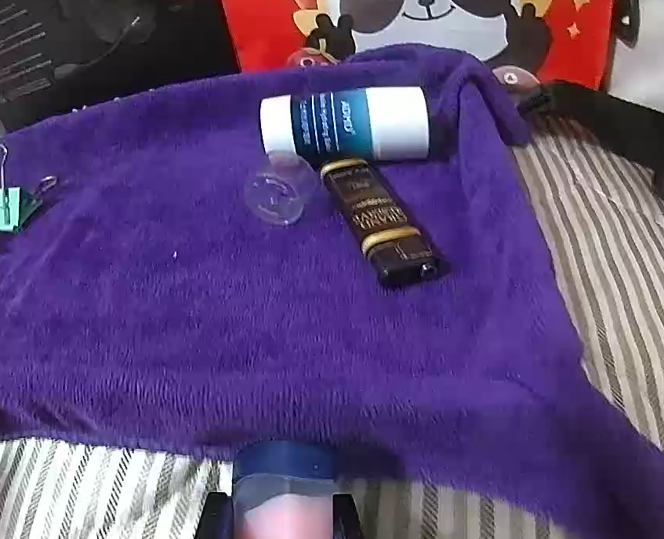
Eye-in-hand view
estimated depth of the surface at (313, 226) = 20cm
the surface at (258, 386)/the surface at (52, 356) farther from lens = the surface at (52, 356)
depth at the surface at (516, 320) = 12cm
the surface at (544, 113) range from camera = 24cm
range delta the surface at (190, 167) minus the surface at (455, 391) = 15cm
